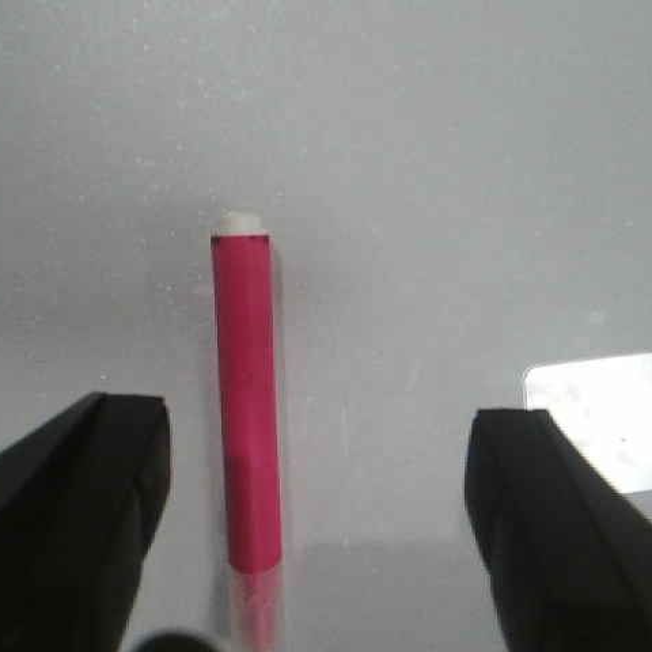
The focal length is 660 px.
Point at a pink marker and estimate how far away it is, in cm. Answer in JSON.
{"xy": [239, 243], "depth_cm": 17.0}
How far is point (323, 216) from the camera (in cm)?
18.7
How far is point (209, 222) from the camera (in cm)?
18.6
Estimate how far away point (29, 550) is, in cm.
7.4
